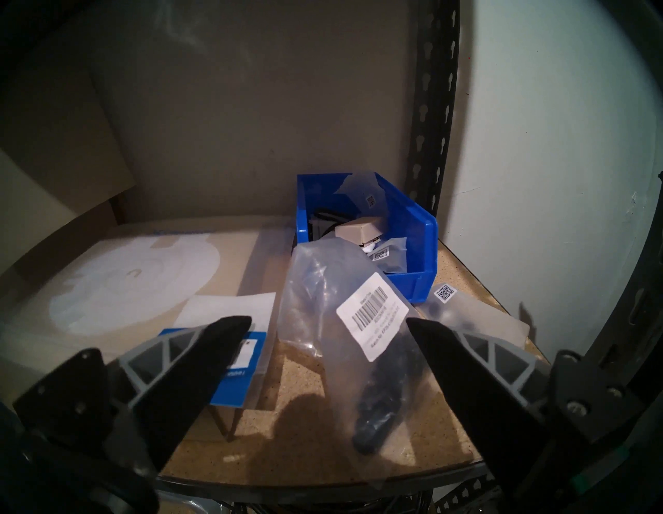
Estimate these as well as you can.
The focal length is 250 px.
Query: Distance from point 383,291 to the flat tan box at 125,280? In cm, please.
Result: The distance is about 18.2 centimetres.
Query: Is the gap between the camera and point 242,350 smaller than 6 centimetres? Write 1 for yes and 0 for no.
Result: 0
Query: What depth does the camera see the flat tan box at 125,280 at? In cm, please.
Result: Close to 16.6 centimetres.
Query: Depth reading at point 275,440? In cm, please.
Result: Around 12.1 centimetres.
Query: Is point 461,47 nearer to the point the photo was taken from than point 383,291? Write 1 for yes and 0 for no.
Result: 0
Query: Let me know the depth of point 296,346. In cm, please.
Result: I'd say 12.3 centimetres.
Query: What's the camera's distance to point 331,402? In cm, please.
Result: I'd say 12.7 centimetres.
